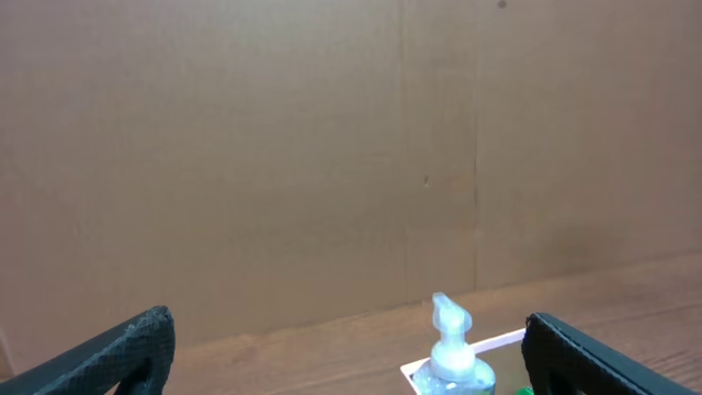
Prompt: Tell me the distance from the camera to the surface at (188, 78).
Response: The distance between the lens and the surface at (188, 78) is 53.2 cm.

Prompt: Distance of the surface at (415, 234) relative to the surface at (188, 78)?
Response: Measured point to point, the surface at (188, 78) and the surface at (415, 234) are 45.6 cm apart.

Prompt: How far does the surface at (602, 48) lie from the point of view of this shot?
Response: Along the camera's viewing axis, the surface at (602, 48) is 65.6 cm out.

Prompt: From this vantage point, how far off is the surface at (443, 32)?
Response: From the lens, the surface at (443, 32) is about 59.4 cm away.

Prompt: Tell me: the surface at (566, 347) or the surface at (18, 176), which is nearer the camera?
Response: Of the surface at (18, 176) and the surface at (566, 347), the one nearer the lens is the surface at (566, 347).

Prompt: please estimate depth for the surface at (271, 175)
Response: The estimated depth of the surface at (271, 175) from the camera is 58.6 cm.

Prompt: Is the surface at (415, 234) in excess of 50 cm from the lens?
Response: yes

